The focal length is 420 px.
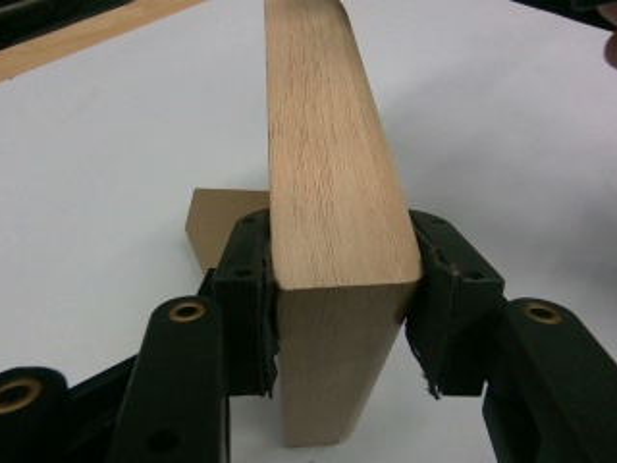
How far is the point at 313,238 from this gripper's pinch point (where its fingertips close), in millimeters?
42

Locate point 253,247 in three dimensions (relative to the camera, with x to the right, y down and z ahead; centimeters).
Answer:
(-1.0, 0.3, 7.7)

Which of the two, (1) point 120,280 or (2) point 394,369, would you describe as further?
(1) point 120,280

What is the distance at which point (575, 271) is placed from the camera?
22.2 centimetres

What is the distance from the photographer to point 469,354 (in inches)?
2.72

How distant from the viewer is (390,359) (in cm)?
19.0

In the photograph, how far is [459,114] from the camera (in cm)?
30.5

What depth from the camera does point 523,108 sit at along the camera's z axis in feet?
1.02

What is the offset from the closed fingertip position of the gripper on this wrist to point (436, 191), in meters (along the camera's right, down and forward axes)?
(0.070, -0.032, 0.142)

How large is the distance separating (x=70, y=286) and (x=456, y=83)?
302 mm

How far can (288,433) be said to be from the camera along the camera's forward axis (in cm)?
14.9

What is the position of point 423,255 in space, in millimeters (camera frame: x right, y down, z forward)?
(20, 4, 75)

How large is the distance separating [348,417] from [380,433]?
0.04m

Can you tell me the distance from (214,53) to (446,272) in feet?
1.13

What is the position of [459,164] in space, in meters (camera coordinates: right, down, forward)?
(0.097, -0.043, 0.271)

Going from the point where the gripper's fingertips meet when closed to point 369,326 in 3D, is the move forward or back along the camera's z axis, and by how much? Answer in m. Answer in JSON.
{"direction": "back", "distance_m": 0.035}

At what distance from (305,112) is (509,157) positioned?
226 mm

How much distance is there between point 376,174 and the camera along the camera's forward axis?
0.274 ft

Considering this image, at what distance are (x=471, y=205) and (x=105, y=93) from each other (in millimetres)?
276

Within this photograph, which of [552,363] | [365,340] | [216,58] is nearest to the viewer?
[552,363]

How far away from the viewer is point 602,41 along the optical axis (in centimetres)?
37.2

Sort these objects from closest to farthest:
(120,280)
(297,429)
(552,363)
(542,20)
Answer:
(552,363) → (297,429) → (120,280) → (542,20)

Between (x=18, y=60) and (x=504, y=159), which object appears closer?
(x=504, y=159)

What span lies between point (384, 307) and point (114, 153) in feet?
0.83

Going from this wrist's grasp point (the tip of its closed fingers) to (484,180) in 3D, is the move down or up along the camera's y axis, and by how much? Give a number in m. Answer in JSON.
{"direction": "up", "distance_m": 0.039}

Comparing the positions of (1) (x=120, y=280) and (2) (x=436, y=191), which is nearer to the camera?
(1) (x=120, y=280)

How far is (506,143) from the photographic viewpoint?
285 mm
